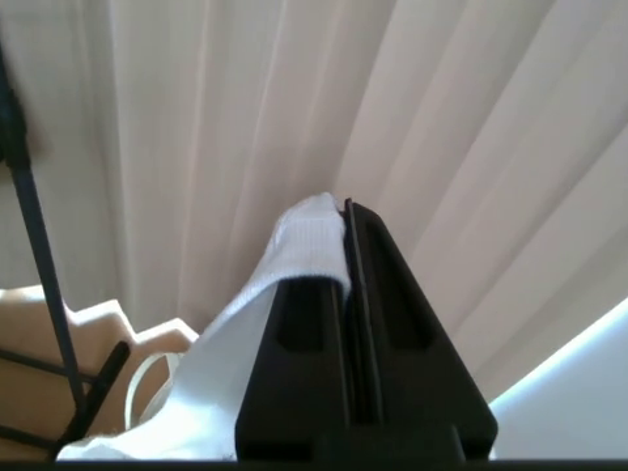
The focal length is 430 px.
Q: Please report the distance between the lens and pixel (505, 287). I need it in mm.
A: About 870mm from the camera.
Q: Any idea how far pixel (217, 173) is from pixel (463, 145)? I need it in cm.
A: Close to 44.8cm.
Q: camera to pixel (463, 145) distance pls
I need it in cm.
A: Its depth is about 67.7cm.
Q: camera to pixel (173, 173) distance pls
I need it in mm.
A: About 858mm from the camera.
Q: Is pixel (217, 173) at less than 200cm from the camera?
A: yes
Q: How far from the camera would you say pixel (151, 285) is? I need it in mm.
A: Looks like 1070mm.
